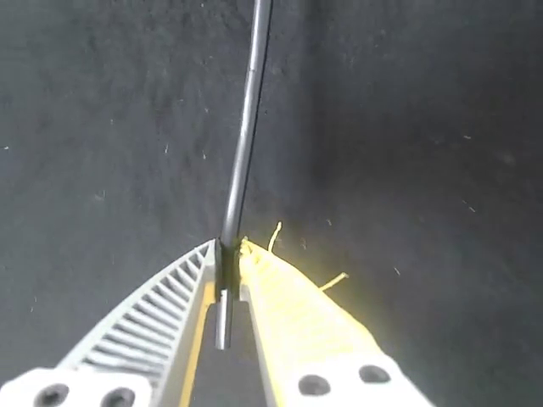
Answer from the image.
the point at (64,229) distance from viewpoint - 210 mm
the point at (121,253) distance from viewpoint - 201 mm
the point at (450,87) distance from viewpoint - 133 mm
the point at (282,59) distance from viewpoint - 147 mm
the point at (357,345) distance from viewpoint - 84 mm
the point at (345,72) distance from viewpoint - 141 mm
